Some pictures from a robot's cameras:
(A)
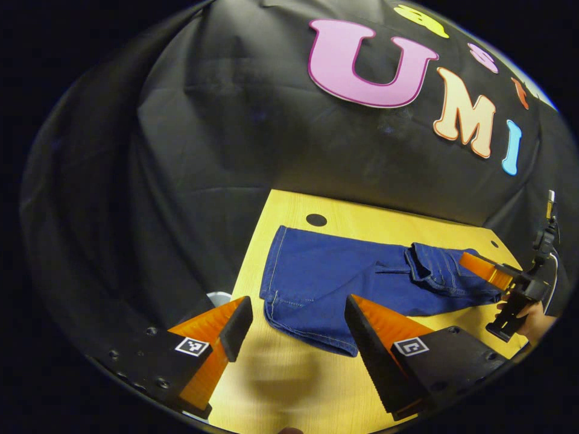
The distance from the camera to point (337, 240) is 0.423 meters.
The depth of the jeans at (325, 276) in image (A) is 0.332 meters.
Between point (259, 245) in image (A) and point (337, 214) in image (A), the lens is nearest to point (259, 245) in image (A).
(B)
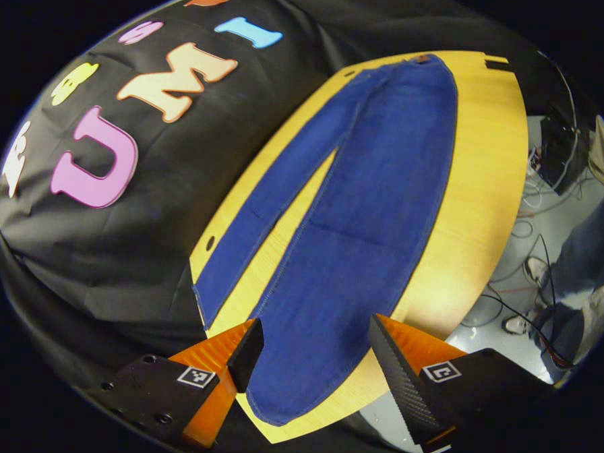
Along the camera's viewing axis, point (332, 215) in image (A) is 0.514 meters out.
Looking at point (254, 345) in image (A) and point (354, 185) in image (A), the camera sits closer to point (254, 345) in image (A).
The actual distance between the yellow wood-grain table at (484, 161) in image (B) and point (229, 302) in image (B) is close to 0.555 meters.
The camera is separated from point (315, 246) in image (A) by 0.401 meters.
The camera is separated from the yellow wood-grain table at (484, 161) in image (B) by 0.197 meters.
